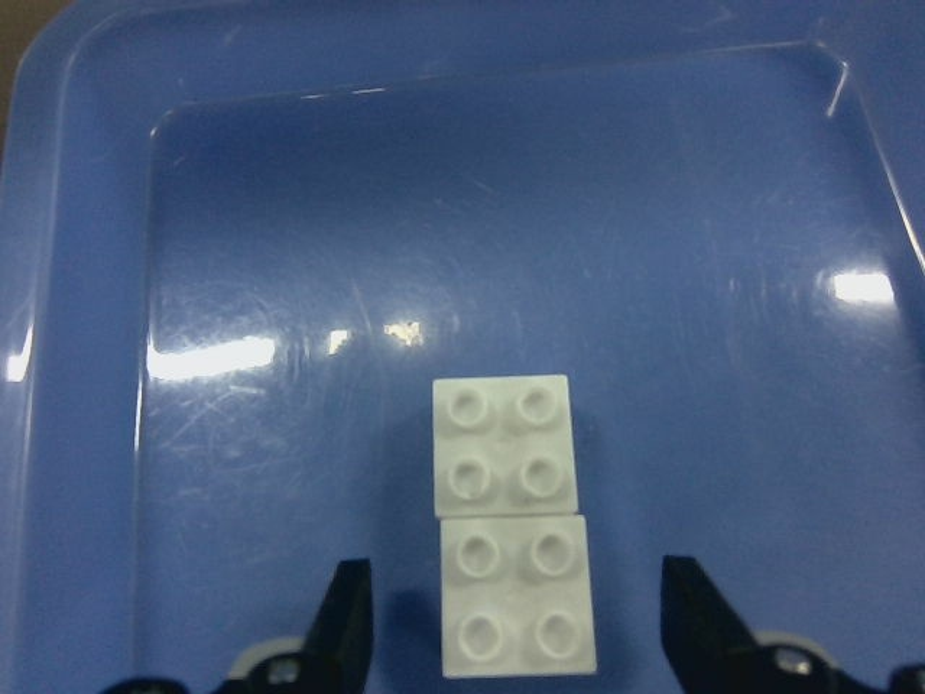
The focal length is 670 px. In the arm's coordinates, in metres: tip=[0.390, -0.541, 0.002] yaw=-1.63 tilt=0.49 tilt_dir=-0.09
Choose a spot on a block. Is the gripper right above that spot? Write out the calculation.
Block: pixel (515, 596)
Where the gripper would land: (514, 589)
Gap right in the picture ≈ -0.001 m
Gap up in the picture ≈ -0.001 m
Picture right, in the arm's axes = (cos(yaw), sin(yaw)) = (cos(-1.63), sin(-1.63)) = (-0.059, -0.998)
Picture up, in the arm's axes = (-sin(yaw), cos(yaw)) = (0.998, -0.059)
Move = gap right × picture right + gap up × picture up = -0.001 × (-0.059, -0.998) + (-0.001) × (0.998, -0.059) = (-0.001, 0.001) m
Goal = tip + move = (0.390, -0.541) + (-0.001, 0.001) = (0.389, -0.540) m
Length of the move = √((-0.001)² + 0.001²) = 0.001 m
Lined up (within 0.02 m)? 0.001 < 0.02, so yes
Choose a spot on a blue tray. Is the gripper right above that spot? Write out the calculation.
Blue tray: pixel (284, 213)
Where the gripper would land: (514, 589)
Gap right in the picture ≈ -0.063 m
Gap up in the picture ≈ 0.106 m
Picture right, in the arm's axes = (cos(yaw), sin(yaw)) = (cos(-1.63), sin(-1.63)) = (-0.059, -0.998)
Picture up, in the arm's axes = (-sin(yaw), cos(yaw)) = (0.998, -0.059)
Move = gap right × picture right + gap up × picture up = -0.063 × (-0.059, -0.998) + 0.106 × (0.998, -0.059) = (0.110, 0.057) m
Goal = tip + move = (0.390, -0.541) + (0.110, 0.057) = (0.500, -0.484) m
Length of the move = √(0.110² + 0.057²) = 0.124 m
Lined up (within 0.02 m)? 0.124 ≥ 0.02, so no
